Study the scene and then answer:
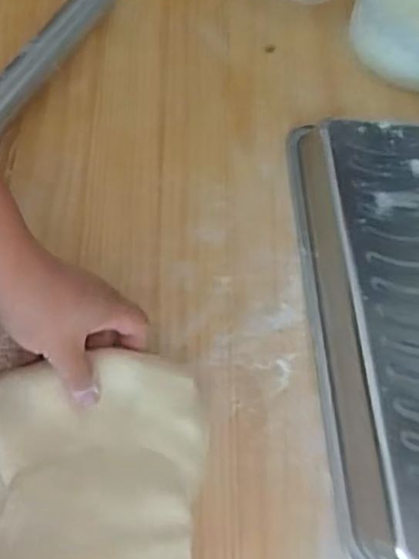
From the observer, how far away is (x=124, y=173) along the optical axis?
1.685ft

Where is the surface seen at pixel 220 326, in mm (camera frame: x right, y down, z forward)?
(5, 30, 481)

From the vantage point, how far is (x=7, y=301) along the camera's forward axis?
1.185 ft

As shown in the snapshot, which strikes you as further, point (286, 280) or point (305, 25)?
point (305, 25)

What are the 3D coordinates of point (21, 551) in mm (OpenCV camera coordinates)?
(-111, 151, 382)

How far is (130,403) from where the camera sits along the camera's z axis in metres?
0.417

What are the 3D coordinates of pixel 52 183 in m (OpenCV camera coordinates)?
(-0.130, -0.079, 0.487)

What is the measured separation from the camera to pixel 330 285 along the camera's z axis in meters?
0.499

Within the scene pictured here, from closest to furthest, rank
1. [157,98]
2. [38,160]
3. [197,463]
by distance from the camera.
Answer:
1. [197,463]
2. [38,160]
3. [157,98]

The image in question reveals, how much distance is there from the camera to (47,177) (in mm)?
487

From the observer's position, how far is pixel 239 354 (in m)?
0.479

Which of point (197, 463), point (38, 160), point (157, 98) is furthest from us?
point (157, 98)

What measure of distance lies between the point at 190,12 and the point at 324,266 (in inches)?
10.67

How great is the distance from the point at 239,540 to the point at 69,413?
0.443 feet

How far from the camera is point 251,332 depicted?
1.592 feet

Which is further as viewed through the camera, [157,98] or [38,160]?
[157,98]

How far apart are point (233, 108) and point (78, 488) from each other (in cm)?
33.6

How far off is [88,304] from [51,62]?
0.236 metres

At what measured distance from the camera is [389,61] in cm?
54.8

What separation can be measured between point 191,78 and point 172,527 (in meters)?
0.362

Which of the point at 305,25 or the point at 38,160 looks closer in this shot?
the point at 38,160

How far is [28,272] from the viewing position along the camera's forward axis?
0.357 metres

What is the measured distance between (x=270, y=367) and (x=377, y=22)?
31.5 centimetres
